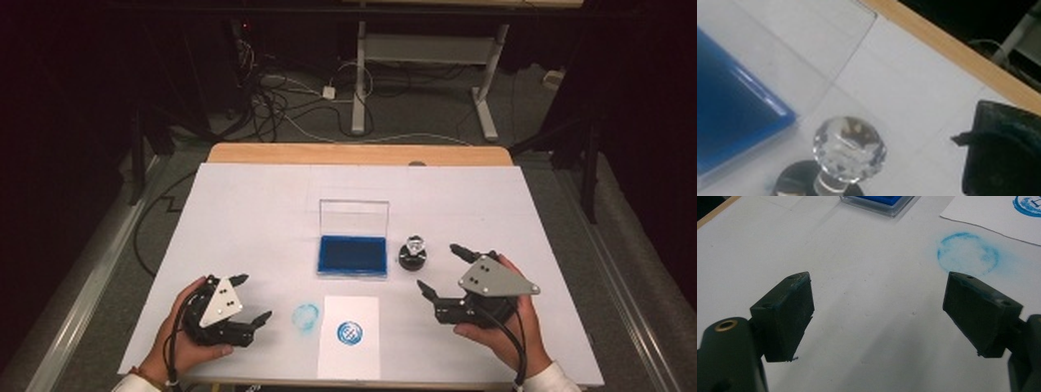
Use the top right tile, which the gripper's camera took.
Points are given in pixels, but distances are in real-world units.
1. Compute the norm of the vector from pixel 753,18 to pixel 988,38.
about 167cm
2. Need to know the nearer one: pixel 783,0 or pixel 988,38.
pixel 783,0
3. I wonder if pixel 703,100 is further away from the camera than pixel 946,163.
nope
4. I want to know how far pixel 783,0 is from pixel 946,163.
about 17cm
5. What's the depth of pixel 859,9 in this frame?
about 27cm
